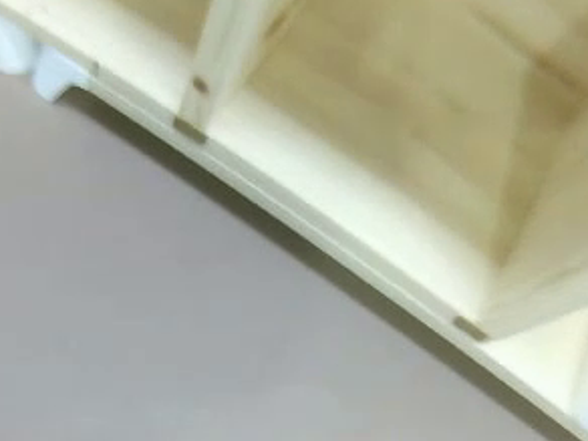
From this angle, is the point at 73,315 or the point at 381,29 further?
the point at 381,29

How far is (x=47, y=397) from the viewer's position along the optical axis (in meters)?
0.38

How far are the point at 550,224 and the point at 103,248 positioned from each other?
254 mm

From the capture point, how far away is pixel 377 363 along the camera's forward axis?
0.44 meters

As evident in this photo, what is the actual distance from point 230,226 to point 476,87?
0.18 metres

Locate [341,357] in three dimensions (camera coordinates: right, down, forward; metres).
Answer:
(0.029, 0.082, 0.437)

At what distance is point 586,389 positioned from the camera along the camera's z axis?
406mm

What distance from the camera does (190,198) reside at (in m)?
0.45

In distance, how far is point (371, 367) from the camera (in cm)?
44.1

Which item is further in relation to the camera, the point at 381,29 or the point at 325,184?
the point at 381,29

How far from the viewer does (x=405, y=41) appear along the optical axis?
44.4 cm

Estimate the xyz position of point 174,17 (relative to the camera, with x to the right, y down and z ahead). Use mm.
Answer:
(-67, -117, 405)

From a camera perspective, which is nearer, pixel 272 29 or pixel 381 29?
pixel 272 29

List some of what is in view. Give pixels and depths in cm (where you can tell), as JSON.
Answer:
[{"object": "shelf", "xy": [502, 17], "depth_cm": 44.4}, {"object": "feet", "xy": [21, 39]}]

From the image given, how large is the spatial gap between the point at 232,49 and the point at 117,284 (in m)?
0.17

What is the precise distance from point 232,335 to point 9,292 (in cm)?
13.2

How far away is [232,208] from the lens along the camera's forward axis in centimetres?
45.1

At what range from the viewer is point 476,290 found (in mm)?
398
